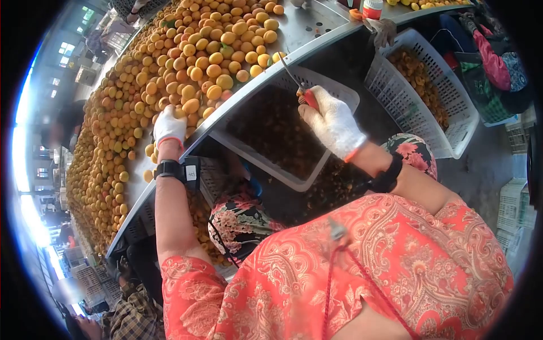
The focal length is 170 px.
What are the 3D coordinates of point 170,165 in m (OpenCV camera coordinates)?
(-0.210, -0.004, 0.296)

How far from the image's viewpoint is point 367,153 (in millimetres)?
238

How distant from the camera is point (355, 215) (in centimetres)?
22.1

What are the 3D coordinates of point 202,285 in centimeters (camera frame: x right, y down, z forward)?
(-9.7, 15.3, 17.1)

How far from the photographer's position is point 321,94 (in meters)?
0.255

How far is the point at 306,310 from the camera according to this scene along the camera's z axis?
137 millimetres

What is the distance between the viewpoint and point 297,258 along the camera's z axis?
0.206 meters

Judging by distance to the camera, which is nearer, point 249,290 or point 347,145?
point 249,290

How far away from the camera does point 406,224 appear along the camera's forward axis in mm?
158

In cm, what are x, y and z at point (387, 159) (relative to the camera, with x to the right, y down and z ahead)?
(17.1, -1.2, 23.0)

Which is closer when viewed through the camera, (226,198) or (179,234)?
(179,234)

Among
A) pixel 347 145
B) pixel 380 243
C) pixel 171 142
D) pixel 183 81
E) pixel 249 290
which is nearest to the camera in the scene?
pixel 380 243

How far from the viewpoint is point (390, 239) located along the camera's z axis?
0.158 meters

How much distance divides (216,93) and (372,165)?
1.245 feet

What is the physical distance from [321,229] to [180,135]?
0.338 metres

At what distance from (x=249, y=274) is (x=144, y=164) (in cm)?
56.0

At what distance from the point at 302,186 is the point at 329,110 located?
0.294m

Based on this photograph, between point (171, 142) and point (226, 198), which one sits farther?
point (226, 198)

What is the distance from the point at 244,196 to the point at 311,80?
17.40 inches

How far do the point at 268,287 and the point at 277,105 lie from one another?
675 millimetres

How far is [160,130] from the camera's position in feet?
1.050

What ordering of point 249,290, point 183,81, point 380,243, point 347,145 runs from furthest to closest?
point 183,81 > point 347,145 > point 249,290 > point 380,243

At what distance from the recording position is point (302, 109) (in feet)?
0.918
